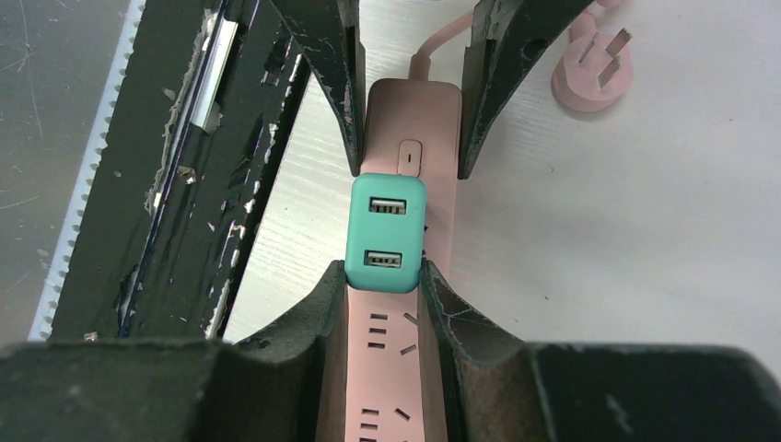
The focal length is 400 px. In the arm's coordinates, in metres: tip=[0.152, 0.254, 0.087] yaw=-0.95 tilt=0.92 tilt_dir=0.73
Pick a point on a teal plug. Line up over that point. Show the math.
Teal plug: pixel (383, 258)
Going straight down, the gripper lands at: (384, 267)
Gap right in the image ~ 0.002 m
Gap up in the image ~ 0.005 m
Image right, in the arm's axes = (cos(yaw), sin(yaw)) = (cos(-0.95), sin(-0.95)) = (0.582, -0.813)
Image up, in the arm's axes = (-sin(yaw), cos(yaw)) = (0.813, 0.582)
Move = gap right * image right + gap up * image up = 0.002 * (0.582, -0.813) + 0.005 * (0.813, 0.582) = (0.005, 0.001) m
New position = tip + move = (0.152, 0.254) + (0.005, 0.001) = (0.157, 0.255) m
Length of the move = sqrt(0.005**2 + 0.001**2) = 0.005 m
Lined up already (within 0.02 m)? 0.005 < 0.02, so yes
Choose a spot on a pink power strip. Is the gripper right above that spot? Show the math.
Pink power strip: pixel (413, 126)
Going straight down, the gripper lands at: (384, 267)
Gap right in the image ~ 0.009 m
Gap up in the image ~ 0.061 m
Image right, in the arm's axes = (cos(yaw), sin(yaw)) = (cos(-0.95), sin(-0.95)) = (0.582, -0.813)
Image up, in the arm's axes = (-sin(yaw), cos(yaw)) = (0.813, 0.582)
Move = gap right * image right + gap up * image up = 0.009 * (0.582, -0.813) + 0.061 * (0.813, 0.582) = (0.055, 0.028) m
New position = tip + move = (0.152, 0.254) + (0.055, 0.028) = (0.207, 0.282) m
Length of the move = sqrt(0.055**2 + 0.028**2) = 0.062 m
Lined up (within 0.02 m)? 0.062 >= 0.02, so no
